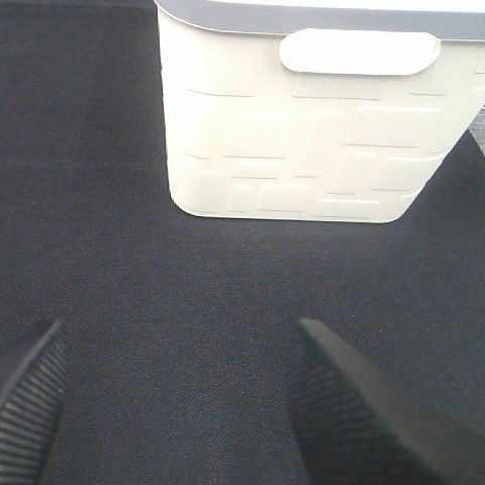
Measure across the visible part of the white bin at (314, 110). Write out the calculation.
Actual size ≈ 20.8 cm
Edges: (165, 111), (477, 111)
Apparent size = 477 - 165 = 312 px
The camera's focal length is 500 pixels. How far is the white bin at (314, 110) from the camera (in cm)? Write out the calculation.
Depth = focal length × actual size / apparent size = 500 × 20.8 / 312 = 33.3 cm
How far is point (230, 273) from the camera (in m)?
0.411
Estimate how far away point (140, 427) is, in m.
0.333
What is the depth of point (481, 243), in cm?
44.0
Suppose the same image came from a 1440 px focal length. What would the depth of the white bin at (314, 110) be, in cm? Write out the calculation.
Depth = focal length × actual size / apparent size = 1440 × 20.8 / 312 = 96.0 cm
